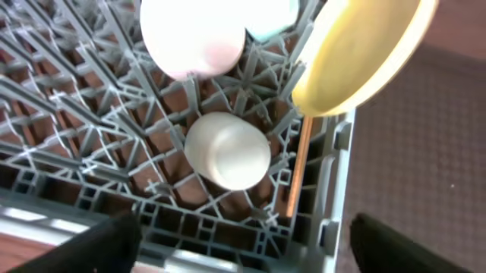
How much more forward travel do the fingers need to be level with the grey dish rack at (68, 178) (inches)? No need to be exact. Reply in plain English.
Ignoring sideways offset, the grey dish rack at (68, 178) is ahead of the fingertips along the approach axis by 6 inches.
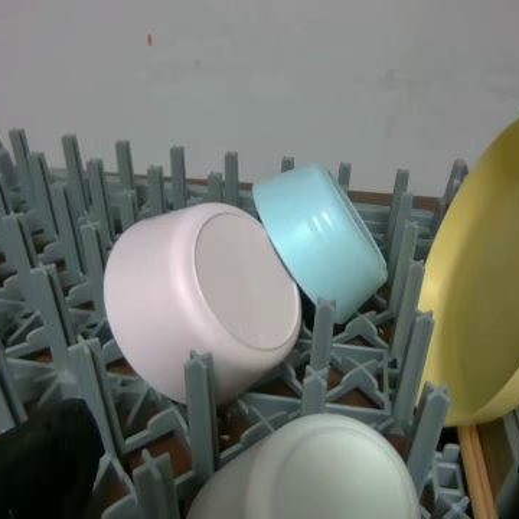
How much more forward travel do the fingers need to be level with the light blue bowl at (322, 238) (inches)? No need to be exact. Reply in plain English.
Ignoring sideways offset, the light blue bowl at (322, 238) is ahead of the fingertips along the approach axis by 7 inches.
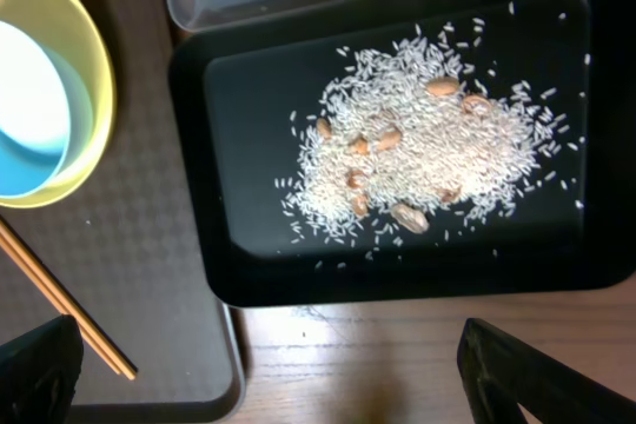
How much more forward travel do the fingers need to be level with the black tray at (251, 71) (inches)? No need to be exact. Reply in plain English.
Ignoring sideways offset, the black tray at (251, 71) is ahead of the fingertips along the approach axis by 8 inches.
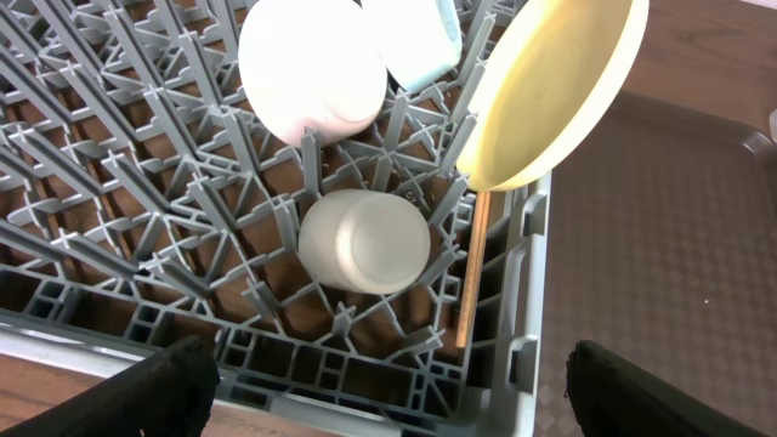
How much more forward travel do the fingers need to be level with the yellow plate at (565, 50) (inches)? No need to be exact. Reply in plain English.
Ignoring sideways offset, the yellow plate at (565, 50) is ahead of the fingertips along the approach axis by 10 inches.
